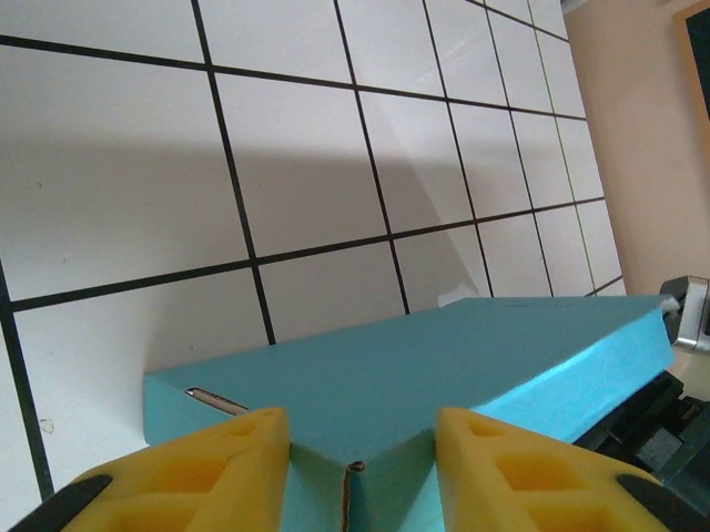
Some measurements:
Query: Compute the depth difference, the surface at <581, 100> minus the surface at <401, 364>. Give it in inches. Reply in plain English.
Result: 16.5 inches farther.
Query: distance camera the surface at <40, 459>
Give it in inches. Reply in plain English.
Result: 6.0 inches from the camera.
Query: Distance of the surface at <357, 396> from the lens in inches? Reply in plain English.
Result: Its depth is about 4.9 inches.
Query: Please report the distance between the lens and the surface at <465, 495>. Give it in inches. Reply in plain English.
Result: 2.8 inches.
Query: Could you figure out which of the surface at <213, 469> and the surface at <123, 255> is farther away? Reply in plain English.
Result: Looks like the surface at <123, 255>.
